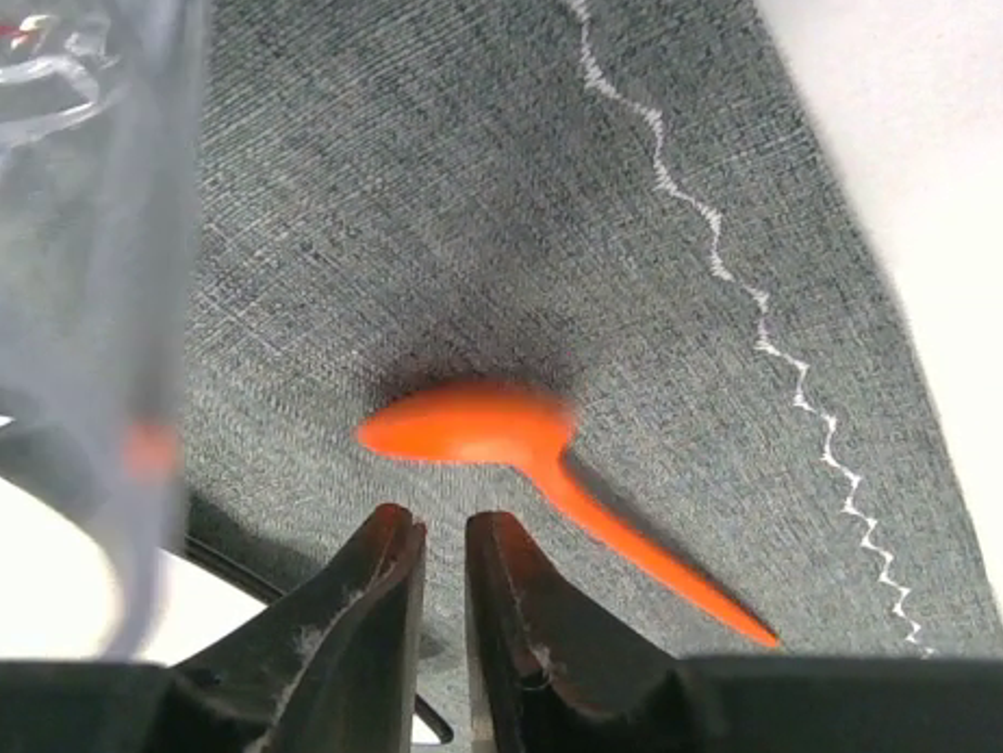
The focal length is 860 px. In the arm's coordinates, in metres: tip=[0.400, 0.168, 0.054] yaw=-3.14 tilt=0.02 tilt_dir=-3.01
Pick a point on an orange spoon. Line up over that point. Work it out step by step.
Orange spoon: at (474, 424)
Going straight down, the gripper lands at: (441, 403)
Error right in the image ≈ 0.007 m
Error up in the image ≈ -0.004 m
Image right, in the arm's axes = (cos(yaw), sin(yaw)) = (cos(-3.14), sin(-3.14)) = (-1.000, -0.002)
Image up, in the arm's axes = (-sin(yaw), cos(yaw)) = (0.002, -1.000)
Move = error right × image right + error up × image up = 0.007 × (-1.000, -0.002) + (-0.004) × (0.002, -1.000) = (-0.007, 0.004) m
Goal = tip + move = (0.400, 0.168) + (-0.007, 0.004) = (0.393, 0.172) m
Length of the move = √((-0.007)² + 0.004²) = 0.008 m
Lined up already (within 0.02 m)? 0.008 < 0.02, so yes
